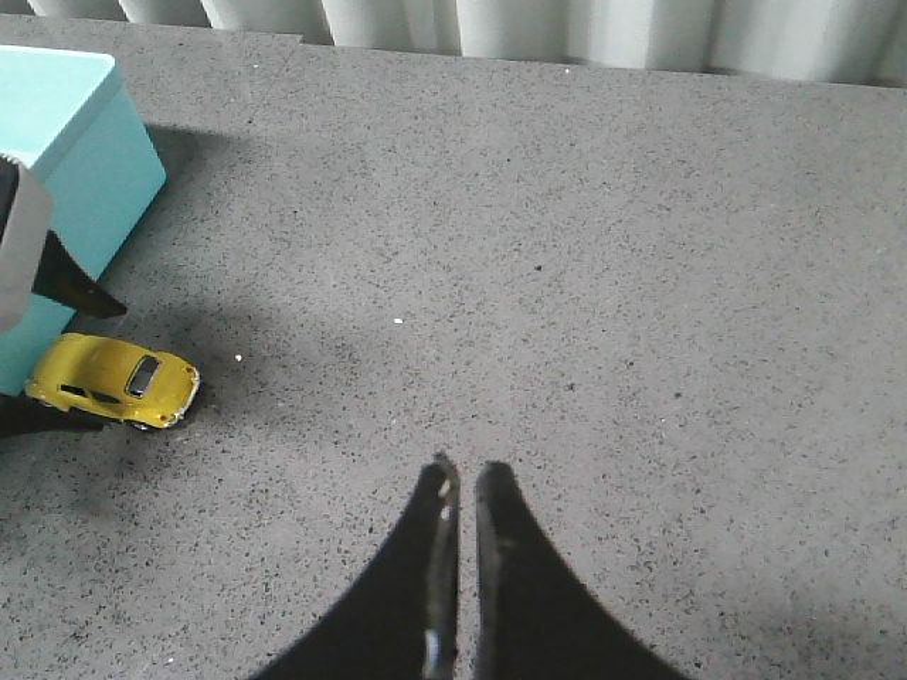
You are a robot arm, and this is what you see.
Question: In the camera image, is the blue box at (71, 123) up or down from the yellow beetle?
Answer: Up

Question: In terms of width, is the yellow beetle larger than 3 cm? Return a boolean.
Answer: True

